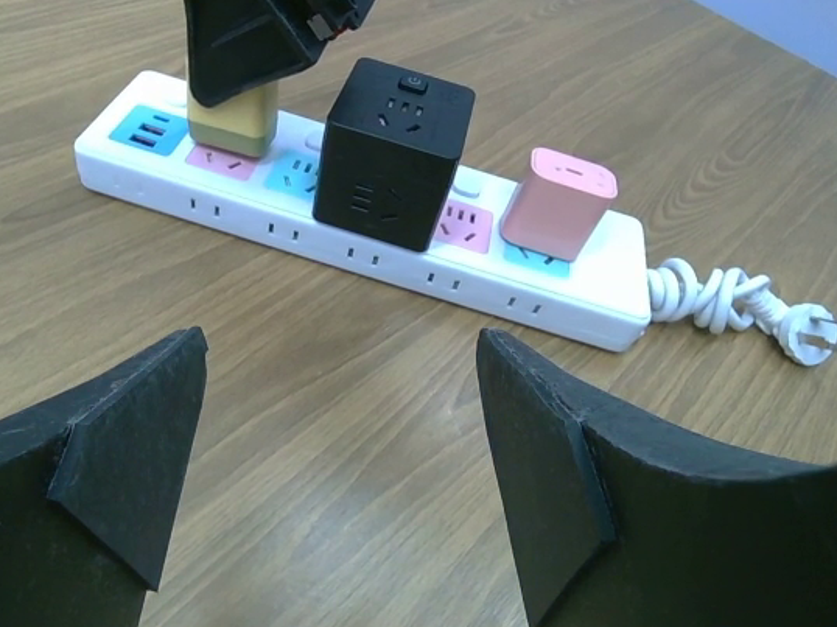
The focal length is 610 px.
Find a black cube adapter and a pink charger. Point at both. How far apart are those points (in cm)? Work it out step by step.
Black cube adapter: pixel (397, 120), depth ≈ 26.0 cm
Pink charger: pixel (559, 203), depth ≈ 28.3 cm
Offset in the image plane ≈ 8.3 cm
Depth offset = 28.3 − 26.0 = 2.3 cm
Straight-line distance = √(offset in the image plane² + depth offset²) = √(8.3² + 2.3²) = 8.6 cm
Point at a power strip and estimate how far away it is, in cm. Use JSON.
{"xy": [137, 156], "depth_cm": 30.2}
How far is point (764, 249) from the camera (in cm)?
39.4
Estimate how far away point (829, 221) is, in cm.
42.7
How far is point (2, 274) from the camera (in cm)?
28.0
